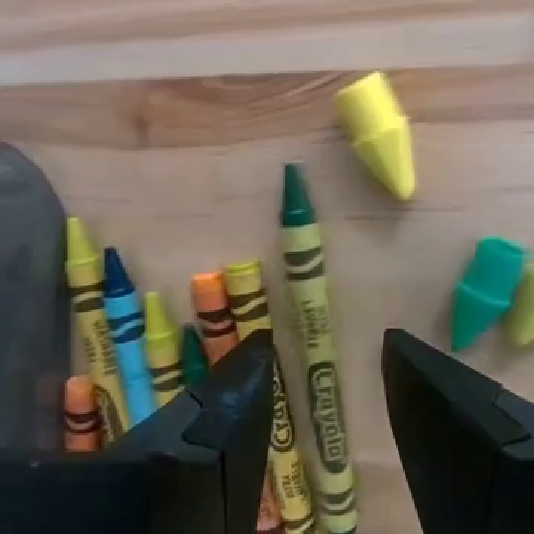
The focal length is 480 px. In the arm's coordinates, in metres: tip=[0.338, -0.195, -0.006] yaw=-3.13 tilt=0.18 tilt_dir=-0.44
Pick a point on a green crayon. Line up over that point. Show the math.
Green crayon: pixel (312, 310)
Going straight down, the gripper lands at: (332, 354)
Error right in the image: about -0.005 m
Error up in the image: about 0.011 m
Image right, in the arm's axes = (cos(yaw), sin(yaw)) = (cos(-3.13), sin(-3.13)) = (-1.000, -0.012)
Image up, in the arm's axes = (-sin(yaw), cos(yaw)) = (0.012, -1.000)
Move = error right * image right + error up * image up = -0.005 * (-1.000, -0.012) + 0.011 * (0.012, -1.000) = (0.005, -0.011) m
New position = tip + move = (0.338, -0.195) + (0.005, -0.011) = (0.343, -0.206) m
Distance to move = sqrt(0.005^2 + (-0.011)^2) = 0.012 m
Lined up already (within 0.02 m)? 0.012 < 0.02, so yes
